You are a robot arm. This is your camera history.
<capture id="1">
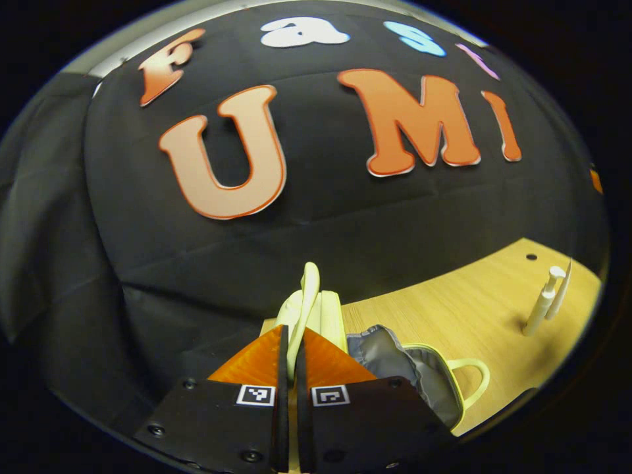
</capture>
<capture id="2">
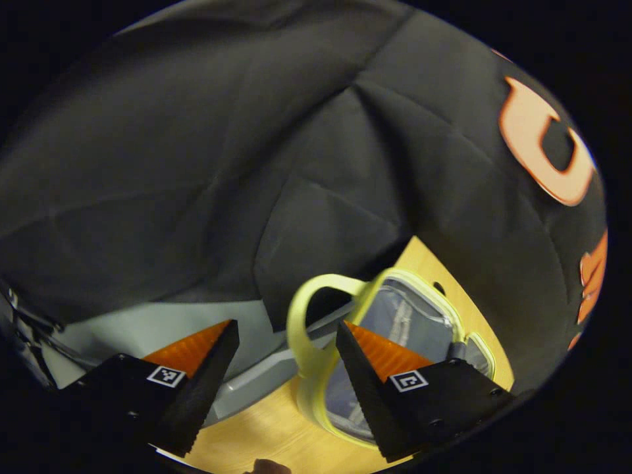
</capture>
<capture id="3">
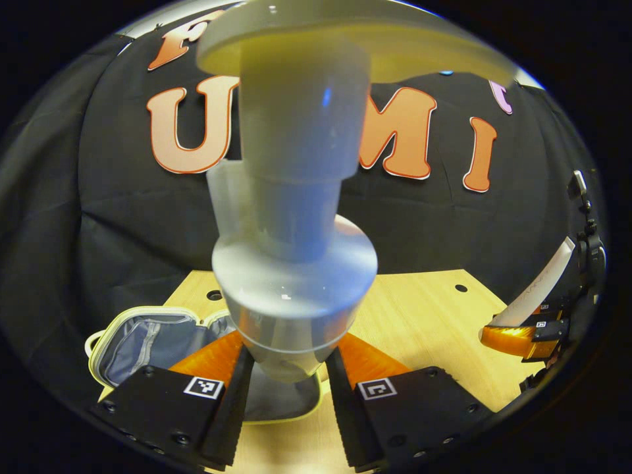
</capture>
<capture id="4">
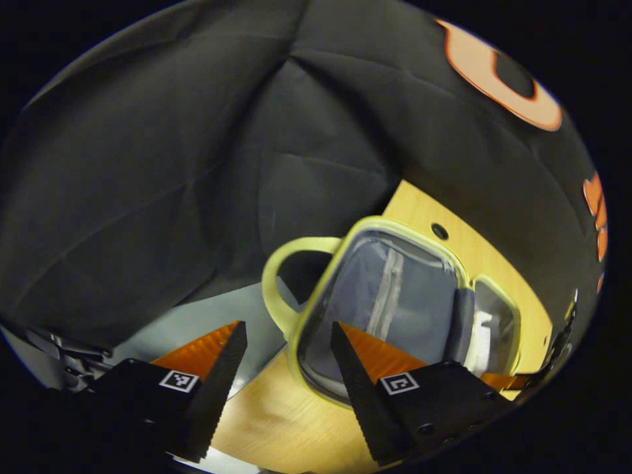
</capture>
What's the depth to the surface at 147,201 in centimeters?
36.1 cm
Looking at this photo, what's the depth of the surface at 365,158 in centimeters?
53.4 cm
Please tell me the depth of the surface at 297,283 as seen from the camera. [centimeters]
94.8 cm
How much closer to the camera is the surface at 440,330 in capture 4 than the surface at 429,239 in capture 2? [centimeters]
19.5 cm
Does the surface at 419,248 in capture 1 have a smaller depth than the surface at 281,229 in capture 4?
yes
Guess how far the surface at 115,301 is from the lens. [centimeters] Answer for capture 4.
42.8 cm
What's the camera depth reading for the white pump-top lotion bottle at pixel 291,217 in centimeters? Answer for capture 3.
5.5 cm
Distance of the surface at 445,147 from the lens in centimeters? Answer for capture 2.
32.7 cm
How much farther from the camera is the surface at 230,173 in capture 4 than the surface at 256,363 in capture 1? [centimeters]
43.9 cm
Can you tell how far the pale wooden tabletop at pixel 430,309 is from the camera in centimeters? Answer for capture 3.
51.9 cm
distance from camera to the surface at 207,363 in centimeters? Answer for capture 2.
7.4 cm
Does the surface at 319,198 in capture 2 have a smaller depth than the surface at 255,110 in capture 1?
no
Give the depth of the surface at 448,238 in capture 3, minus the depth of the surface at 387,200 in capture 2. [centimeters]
17.9 cm
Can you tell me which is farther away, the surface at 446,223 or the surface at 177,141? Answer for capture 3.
the surface at 446,223
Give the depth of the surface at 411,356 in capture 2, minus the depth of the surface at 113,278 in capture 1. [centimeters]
-30.0 cm
